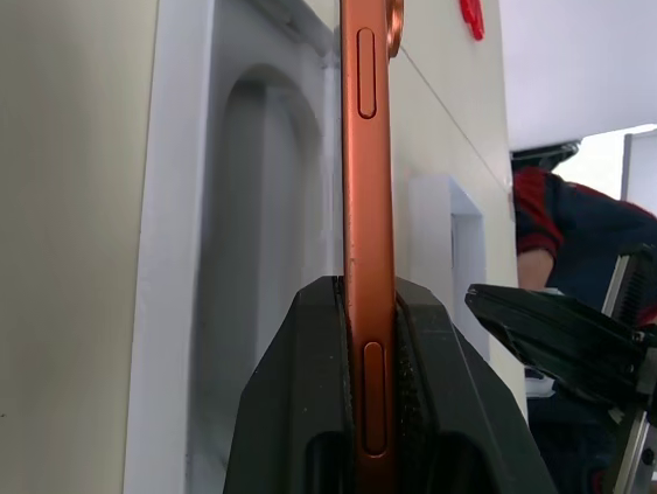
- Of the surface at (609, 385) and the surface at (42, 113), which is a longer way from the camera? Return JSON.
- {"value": "surface at (609, 385)"}
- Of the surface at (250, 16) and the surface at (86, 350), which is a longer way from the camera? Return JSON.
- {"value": "surface at (250, 16)"}
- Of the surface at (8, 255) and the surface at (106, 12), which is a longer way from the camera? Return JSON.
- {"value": "surface at (106, 12)"}
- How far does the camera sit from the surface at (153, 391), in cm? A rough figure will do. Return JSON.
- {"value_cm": 11}
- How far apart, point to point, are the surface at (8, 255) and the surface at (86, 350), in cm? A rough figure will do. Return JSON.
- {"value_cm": 3}
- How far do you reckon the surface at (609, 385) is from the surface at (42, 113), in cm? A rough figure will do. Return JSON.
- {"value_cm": 22}
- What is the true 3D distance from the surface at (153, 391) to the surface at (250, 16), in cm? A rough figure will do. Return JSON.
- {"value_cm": 13}
